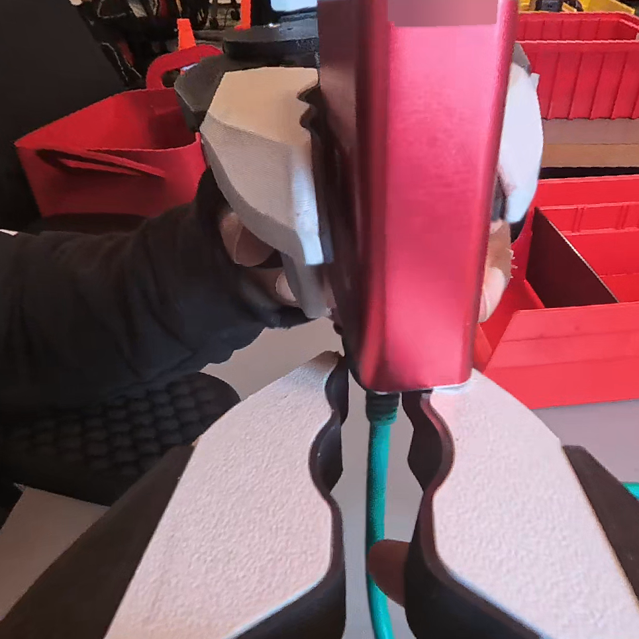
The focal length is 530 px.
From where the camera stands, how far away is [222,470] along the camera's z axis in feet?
0.292

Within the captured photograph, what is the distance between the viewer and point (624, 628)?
5.6 centimetres

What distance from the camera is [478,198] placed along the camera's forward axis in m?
0.087

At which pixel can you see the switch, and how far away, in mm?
[413, 195], 87 mm

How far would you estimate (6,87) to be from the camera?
0.981 m
